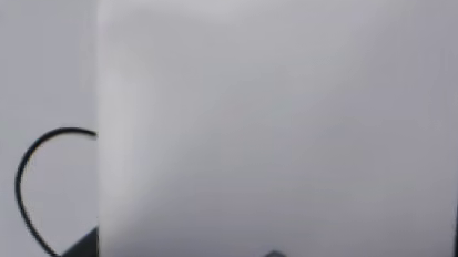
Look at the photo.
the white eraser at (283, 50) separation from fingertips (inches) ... 2
